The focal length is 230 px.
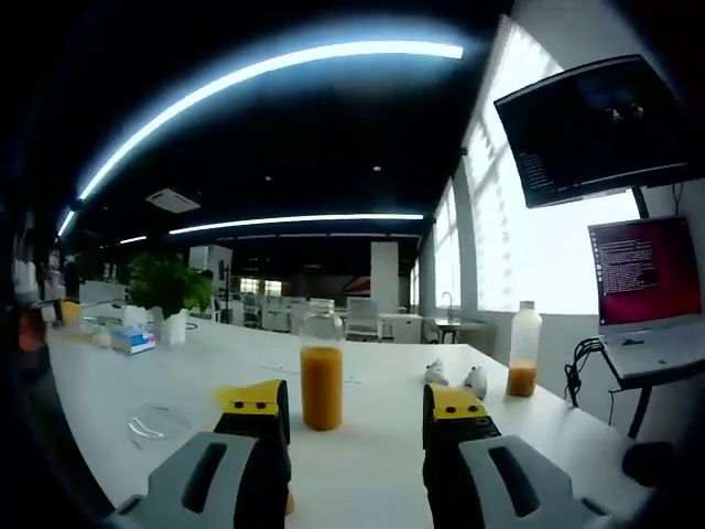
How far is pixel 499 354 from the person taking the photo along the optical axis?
1.433 m

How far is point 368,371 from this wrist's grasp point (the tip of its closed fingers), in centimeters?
56.0

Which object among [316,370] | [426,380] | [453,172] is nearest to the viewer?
[316,370]

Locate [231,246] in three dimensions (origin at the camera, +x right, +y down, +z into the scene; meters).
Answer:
(-3.278, -0.654, 5.180)

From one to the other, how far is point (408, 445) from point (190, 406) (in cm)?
37.0

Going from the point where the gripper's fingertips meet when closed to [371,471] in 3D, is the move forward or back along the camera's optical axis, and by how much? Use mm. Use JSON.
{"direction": "forward", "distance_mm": 79}

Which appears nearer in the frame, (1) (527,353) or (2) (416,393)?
(1) (527,353)

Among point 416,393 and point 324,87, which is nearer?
point 416,393

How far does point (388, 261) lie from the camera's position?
5.036 m

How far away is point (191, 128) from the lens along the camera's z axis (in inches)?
74.27

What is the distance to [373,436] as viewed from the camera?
292mm

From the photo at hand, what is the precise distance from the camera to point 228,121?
199.5 centimetres

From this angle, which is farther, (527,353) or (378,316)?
(378,316)

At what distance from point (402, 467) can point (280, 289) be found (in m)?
5.236

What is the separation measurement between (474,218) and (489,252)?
1.751 ft

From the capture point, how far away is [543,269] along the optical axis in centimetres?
99.6

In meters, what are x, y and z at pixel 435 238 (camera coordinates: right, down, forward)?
(1.377, -0.639, 4.245)

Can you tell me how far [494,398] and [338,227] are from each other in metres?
4.837

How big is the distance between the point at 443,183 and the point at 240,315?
14.959ft

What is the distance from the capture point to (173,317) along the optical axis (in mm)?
630

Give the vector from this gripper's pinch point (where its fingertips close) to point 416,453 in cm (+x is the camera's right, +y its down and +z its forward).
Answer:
(6.2, 19.1, 11.4)

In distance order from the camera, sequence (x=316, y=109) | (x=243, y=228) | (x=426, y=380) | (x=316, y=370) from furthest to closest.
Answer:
1. (x=243, y=228)
2. (x=316, y=109)
3. (x=426, y=380)
4. (x=316, y=370)

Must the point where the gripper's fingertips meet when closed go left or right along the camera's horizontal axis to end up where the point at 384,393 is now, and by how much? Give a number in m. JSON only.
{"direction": "right", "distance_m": 0.038}

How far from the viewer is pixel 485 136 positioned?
162.2 centimetres

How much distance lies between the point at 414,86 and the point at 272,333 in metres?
2.453

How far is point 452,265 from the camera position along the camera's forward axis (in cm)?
314.5

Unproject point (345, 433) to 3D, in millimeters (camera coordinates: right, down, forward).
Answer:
(-27, 248, 298)
